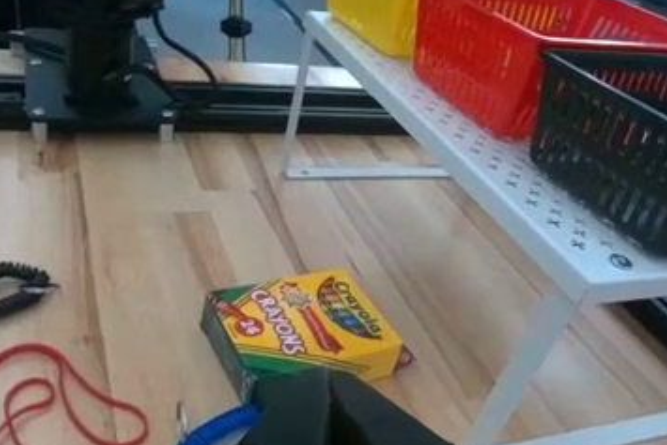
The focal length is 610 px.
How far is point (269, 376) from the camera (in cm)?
31.8
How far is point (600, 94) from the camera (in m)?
0.249
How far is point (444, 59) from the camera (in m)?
0.345
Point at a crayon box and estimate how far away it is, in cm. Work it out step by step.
Pixel: (305, 325)
Endpoints: (216, 345), (385, 320)
Size in pixels = √((385 - 216)² + (345 - 320)²) = 171 px
Real size ≈ 10.2 cm
Depth = focal length · real size / size in pixels = 610 · 10.2 / 171 = 36.4 cm
